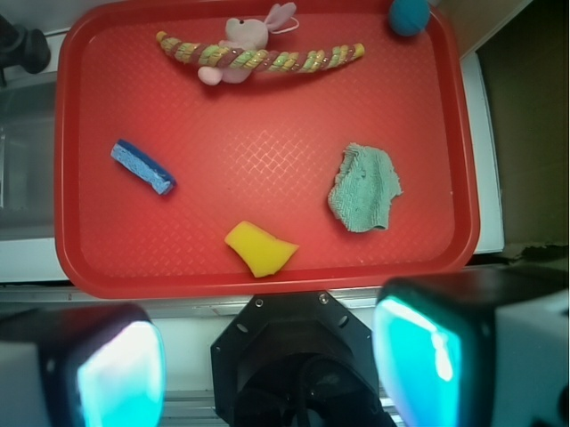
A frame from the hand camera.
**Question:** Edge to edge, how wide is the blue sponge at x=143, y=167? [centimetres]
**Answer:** 2.1 centimetres

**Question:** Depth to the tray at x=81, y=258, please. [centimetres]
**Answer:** 27.3 centimetres

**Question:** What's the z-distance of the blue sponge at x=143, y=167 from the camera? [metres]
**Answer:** 0.267 metres

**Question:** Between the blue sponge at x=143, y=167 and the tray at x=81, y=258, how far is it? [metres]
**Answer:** 0.107 metres

